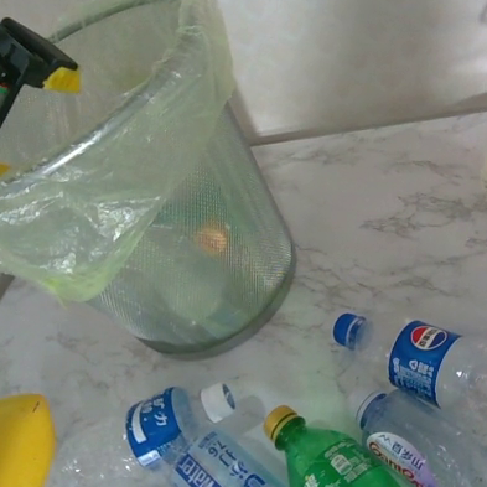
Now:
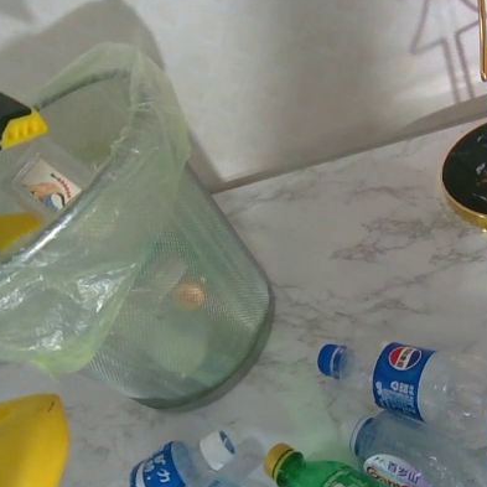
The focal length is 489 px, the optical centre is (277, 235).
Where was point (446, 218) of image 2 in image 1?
out of view
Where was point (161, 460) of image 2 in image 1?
[160, 403]
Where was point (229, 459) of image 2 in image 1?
[229, 413]
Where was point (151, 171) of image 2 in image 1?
[190, 101]
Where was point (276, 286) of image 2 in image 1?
[300, 248]
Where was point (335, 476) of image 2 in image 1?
[337, 446]
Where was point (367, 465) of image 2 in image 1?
[370, 440]
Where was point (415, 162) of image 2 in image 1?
[464, 141]
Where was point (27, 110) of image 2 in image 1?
moved
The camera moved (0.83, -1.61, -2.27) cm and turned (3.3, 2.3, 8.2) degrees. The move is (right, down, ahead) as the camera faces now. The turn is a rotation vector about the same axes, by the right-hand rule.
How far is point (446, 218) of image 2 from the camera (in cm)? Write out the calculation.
Same point in image 1: out of view, so can't triangulate
Depth ≈ 53.3 cm
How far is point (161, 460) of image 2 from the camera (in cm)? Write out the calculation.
Same point in image 1: (160, 403)
Lens distortion: small
Without the rotation = (160, 403) rotated by (-3.3, -2.3, -8.2) degrees = (164, 454)
Parallax in y = 454 - 460 = -6 px, too small to triangulate
Depth ≈ 43.4 cm
